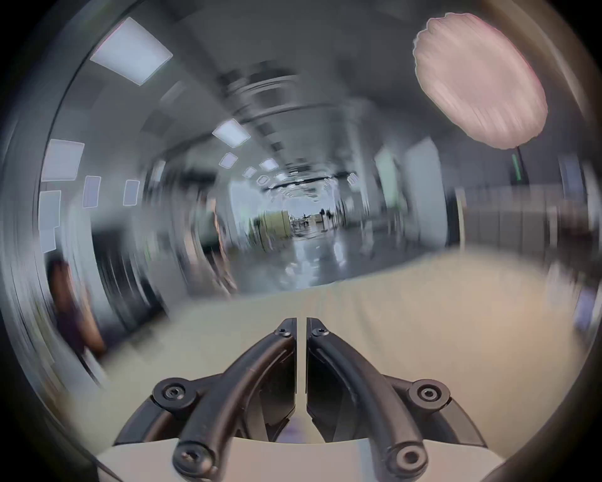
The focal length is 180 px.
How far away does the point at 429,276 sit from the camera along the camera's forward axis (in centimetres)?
68.7

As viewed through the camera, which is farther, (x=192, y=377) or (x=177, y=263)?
(x=177, y=263)

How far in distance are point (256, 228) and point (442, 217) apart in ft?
17.883

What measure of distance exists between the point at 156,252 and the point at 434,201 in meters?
4.394

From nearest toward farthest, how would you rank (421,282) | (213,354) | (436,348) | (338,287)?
(436,348)
(213,354)
(421,282)
(338,287)

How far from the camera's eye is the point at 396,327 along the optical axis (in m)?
0.462

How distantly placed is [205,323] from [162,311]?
1.129 feet

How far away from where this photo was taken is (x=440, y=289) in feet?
1.820

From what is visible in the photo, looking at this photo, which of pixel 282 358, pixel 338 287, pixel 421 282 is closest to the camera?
pixel 282 358

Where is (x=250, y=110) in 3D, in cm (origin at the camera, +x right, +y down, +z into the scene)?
(-104.5, -267.3, 292.1)

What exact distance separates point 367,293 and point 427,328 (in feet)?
1.154

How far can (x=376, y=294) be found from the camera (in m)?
0.703

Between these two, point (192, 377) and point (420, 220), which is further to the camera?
point (420, 220)

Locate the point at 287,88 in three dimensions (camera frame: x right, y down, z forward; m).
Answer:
(-0.240, -2.770, 2.451)

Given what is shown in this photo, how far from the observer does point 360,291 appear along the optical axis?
2.569ft

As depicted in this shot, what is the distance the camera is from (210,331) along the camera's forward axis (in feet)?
2.321

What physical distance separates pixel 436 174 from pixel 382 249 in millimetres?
1604

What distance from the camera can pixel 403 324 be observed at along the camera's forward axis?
1.507 feet

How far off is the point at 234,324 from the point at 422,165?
11.219ft

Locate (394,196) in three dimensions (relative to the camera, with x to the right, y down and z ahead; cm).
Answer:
(210.1, -101.8, 361.7)

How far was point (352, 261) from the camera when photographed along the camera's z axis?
277.2 cm

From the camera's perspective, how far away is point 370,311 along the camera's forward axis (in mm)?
598

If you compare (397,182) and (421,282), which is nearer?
(421,282)
